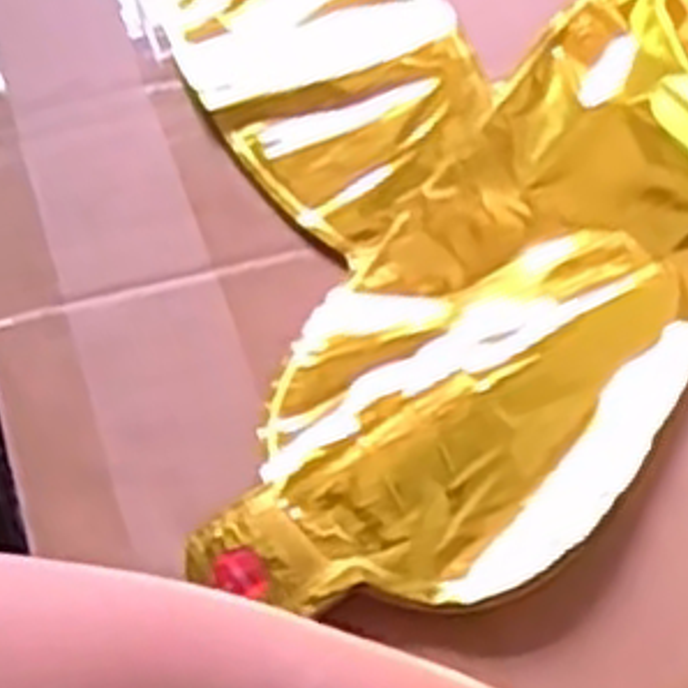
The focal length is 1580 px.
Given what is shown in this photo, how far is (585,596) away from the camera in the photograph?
17.70 inches

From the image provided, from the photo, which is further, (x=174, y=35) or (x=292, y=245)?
(x=174, y=35)

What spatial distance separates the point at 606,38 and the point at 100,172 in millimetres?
188

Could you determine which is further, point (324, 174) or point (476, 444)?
point (324, 174)

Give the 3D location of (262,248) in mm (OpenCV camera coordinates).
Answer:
(-27, -32, 524)

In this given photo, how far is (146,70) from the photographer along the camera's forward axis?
56.6 centimetres

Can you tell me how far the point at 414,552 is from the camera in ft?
1.487

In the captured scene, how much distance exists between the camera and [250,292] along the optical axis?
51.5cm

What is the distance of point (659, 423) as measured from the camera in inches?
18.92

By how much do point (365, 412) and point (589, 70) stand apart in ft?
0.538

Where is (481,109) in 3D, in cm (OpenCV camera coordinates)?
(4.8, -8.2, 55.5)

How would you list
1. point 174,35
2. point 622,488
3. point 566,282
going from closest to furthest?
point 622,488, point 566,282, point 174,35

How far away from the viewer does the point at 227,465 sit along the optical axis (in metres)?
0.469

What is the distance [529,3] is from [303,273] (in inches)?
6.53

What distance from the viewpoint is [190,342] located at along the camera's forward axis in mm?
500

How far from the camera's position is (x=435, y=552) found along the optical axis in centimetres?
45.4

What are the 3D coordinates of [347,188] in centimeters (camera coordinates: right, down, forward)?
(0.1, -5.3, 53.6)

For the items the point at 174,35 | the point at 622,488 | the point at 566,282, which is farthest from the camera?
the point at 174,35

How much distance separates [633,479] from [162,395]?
0.473 ft

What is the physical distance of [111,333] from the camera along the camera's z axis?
0.506 m

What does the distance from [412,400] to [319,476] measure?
0.044 meters

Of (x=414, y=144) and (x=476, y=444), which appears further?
(x=414, y=144)

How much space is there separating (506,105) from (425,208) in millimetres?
51
